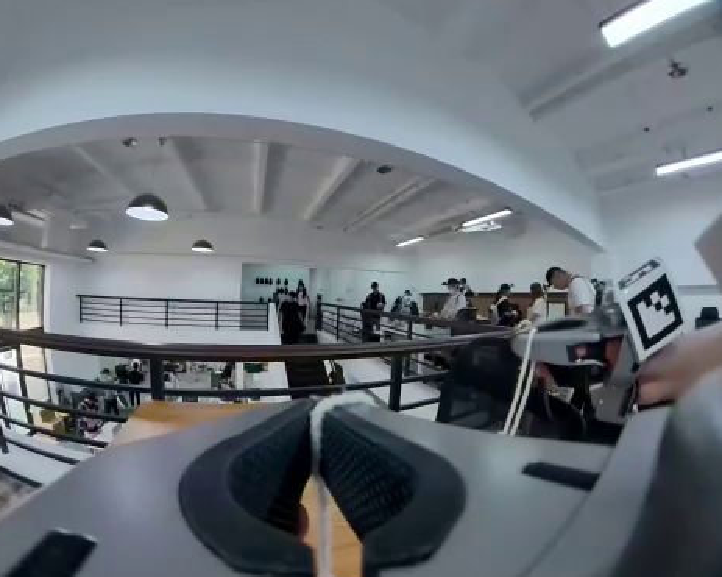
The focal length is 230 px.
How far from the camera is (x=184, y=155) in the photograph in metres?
2.853

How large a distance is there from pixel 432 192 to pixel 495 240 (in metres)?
2.192

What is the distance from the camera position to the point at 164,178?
330.7 centimetres

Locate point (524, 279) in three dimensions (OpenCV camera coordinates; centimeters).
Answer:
(381.3, -19.4, 512.2)

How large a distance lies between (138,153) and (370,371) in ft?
17.760

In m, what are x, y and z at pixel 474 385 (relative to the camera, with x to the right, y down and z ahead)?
(0.374, 0.308, 0.716)

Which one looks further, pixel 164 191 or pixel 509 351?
pixel 164 191

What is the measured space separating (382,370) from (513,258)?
4201mm

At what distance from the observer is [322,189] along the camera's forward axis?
504.5cm

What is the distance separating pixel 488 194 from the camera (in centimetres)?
190.4

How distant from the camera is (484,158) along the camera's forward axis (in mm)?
1695

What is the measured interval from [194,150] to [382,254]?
5853 mm

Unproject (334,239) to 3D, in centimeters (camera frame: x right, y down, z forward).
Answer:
(-77.4, -148.8, 695.1)

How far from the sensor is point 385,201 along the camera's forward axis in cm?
528.2

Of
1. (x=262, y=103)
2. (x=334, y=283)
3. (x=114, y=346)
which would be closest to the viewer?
(x=114, y=346)

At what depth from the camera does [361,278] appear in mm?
7268

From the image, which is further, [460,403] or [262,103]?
[262,103]

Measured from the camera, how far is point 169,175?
3.270m

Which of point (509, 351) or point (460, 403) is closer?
point (509, 351)

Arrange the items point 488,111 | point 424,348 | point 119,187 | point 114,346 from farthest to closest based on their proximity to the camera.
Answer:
point 119,187, point 488,111, point 424,348, point 114,346

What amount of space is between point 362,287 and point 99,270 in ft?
25.585

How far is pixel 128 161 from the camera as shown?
8.055 feet

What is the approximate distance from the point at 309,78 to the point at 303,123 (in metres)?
0.369
